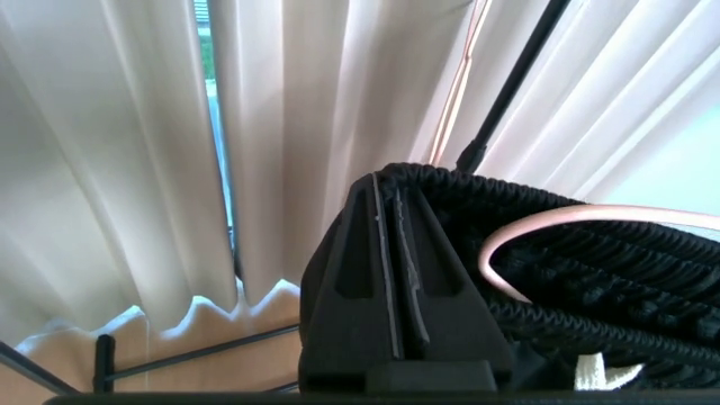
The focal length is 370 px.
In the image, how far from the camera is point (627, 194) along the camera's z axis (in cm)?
134.9

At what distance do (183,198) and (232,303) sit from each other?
460 millimetres

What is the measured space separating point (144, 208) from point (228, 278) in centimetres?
31.6

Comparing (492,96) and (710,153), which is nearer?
(492,96)

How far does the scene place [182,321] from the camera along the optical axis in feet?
3.736

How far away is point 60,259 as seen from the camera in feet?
2.562

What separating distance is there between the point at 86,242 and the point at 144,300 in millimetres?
242

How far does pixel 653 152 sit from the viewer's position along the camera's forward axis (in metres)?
1.212

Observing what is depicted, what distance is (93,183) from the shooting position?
0.655m

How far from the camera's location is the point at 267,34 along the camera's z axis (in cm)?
56.8

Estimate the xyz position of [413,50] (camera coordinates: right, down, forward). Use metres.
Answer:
(0.103, -0.276, 0.659)

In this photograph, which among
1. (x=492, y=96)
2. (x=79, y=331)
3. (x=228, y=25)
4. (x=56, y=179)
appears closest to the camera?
(x=228, y=25)

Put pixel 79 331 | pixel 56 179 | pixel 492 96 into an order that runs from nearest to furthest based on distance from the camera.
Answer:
pixel 56 179 < pixel 492 96 < pixel 79 331

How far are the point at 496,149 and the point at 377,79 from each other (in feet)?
1.387

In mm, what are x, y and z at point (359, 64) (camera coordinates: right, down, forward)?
(6, -246, 652)

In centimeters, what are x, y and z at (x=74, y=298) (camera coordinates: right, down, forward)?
(-69.9, 23.7, 90.6)

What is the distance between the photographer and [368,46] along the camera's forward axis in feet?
2.105

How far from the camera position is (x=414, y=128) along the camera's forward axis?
79.3 centimetres

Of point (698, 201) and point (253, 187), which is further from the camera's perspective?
point (698, 201)

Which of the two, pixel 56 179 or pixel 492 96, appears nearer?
pixel 56 179

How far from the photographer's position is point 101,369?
99.7cm

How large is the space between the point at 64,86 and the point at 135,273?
497 mm

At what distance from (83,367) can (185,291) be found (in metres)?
0.325
